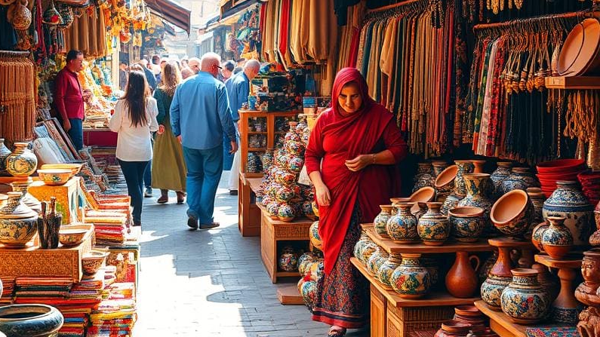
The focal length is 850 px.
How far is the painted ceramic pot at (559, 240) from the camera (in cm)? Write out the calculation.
Edges: (557, 216), (557, 259)
Actual size ≈ 15.3 cm
Apparent size = 259 - 216 = 43 px
Depth = focal length × actual size / apparent size = 850 × 15.3 / 43 = 302.4 cm
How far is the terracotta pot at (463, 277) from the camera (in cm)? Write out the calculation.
Edges: (462, 251), (462, 298)
Actual size ≈ 22.4 cm
Apparent size = 298 - 251 = 47 px
Depth = focal length × actual size / apparent size = 850 × 22.4 / 47 = 405.1 cm
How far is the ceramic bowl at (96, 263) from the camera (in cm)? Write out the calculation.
Edges: (81, 258), (106, 258)
Actual size ≈ 13.3 cm
Apparent size = 106 - 81 = 25 px
Depth = focal length × actual size / apparent size = 850 × 13.3 / 25 = 452.2 cm
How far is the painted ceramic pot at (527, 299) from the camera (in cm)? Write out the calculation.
Edges: (523, 267), (523, 324)
Actual size ≈ 20.6 cm
Apparent size = 324 - 267 = 57 px
Depth = focal length × actual size / apparent size = 850 × 20.6 / 57 = 307.2 cm
